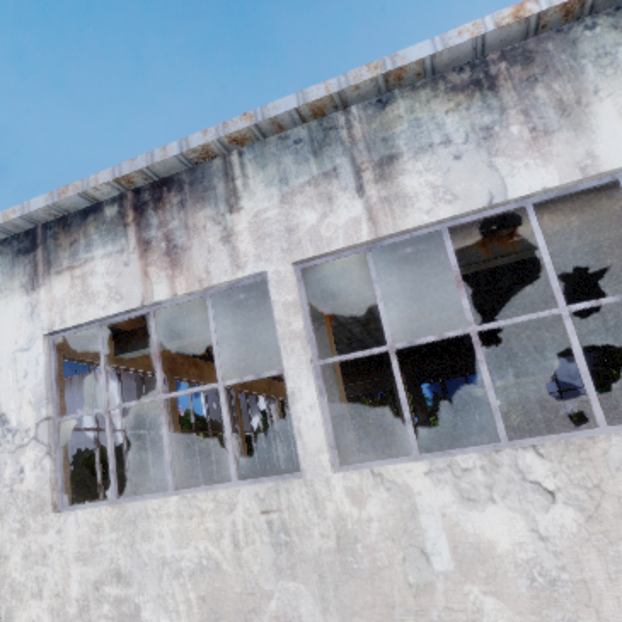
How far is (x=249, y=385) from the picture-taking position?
18.1 meters

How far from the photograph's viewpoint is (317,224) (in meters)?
7.11

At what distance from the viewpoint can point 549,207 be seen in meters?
12.9

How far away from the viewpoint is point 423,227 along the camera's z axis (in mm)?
6853

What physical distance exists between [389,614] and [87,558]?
394 cm

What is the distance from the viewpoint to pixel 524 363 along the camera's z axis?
77.4ft

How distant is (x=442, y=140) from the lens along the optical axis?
6907 mm

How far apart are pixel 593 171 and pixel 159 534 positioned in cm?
661

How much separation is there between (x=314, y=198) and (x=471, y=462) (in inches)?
144

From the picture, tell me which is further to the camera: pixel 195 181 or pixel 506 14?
pixel 195 181

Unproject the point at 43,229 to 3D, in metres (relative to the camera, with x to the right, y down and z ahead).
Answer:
(-4.40, -1.35, 8.36)

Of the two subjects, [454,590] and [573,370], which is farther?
[573,370]

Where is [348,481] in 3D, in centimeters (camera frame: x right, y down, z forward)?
(38, 194, 636)

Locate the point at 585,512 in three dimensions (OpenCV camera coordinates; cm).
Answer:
(259, 194, 576)

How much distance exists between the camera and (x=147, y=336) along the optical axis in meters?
10.8

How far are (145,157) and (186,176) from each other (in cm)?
64

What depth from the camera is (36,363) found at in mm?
7860

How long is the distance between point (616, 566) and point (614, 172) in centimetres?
399

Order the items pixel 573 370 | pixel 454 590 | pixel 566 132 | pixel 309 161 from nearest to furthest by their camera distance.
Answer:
pixel 454 590 < pixel 566 132 < pixel 309 161 < pixel 573 370

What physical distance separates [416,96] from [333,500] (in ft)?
16.5

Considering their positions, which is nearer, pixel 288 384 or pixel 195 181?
pixel 288 384

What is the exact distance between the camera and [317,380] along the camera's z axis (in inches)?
270

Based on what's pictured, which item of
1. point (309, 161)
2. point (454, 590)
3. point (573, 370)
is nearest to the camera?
point (454, 590)
